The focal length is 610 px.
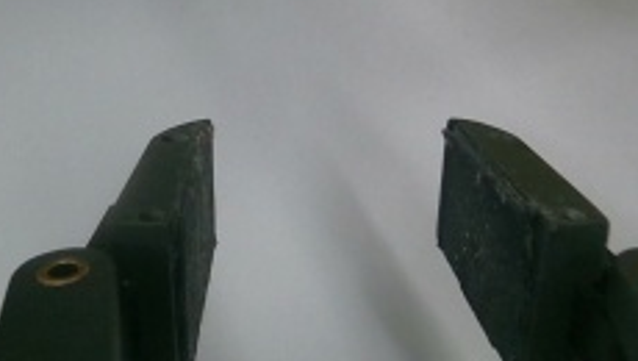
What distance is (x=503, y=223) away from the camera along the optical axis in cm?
7.9

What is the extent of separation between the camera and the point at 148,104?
179 millimetres

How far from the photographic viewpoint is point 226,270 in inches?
6.06

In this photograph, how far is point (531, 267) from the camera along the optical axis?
0.074m

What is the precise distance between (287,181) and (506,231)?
0.292 feet

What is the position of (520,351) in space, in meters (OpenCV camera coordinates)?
(0.025, 0.021, 0.078)

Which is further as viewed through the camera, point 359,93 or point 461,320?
point 359,93

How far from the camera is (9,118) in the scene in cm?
18.5

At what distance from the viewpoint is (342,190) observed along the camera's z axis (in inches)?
6.22

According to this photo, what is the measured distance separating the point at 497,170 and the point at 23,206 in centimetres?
14.1

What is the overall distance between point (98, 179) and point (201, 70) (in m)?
0.044

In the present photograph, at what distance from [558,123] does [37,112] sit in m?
0.152

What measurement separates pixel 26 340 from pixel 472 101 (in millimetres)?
131

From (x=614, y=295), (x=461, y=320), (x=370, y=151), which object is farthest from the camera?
(x=370, y=151)

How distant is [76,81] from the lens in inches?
7.36

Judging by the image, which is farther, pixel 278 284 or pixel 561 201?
pixel 278 284

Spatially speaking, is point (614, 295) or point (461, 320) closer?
point (614, 295)

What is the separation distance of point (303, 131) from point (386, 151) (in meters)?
0.024

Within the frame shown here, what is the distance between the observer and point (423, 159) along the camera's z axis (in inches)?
6.21

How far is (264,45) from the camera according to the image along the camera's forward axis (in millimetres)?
182

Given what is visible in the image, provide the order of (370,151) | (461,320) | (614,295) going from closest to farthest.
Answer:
1. (614,295)
2. (461,320)
3. (370,151)

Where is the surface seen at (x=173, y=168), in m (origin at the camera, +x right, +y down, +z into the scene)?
(-0.021, -0.002, 0.086)

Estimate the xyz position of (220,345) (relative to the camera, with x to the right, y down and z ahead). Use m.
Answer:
(-0.024, 0.039, 0.146)
